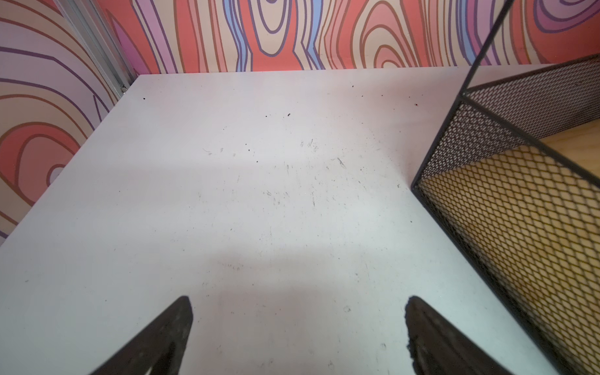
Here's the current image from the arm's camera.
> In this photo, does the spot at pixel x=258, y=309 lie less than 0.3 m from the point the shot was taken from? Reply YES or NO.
YES
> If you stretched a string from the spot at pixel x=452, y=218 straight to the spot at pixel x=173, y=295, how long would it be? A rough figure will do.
about 0.23 m
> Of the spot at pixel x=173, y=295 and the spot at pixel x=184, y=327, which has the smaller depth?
the spot at pixel x=184, y=327
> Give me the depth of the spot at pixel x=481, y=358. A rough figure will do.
about 0.06 m
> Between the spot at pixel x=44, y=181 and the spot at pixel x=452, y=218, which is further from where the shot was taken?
the spot at pixel x=44, y=181
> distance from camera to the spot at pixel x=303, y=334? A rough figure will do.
about 0.15 m
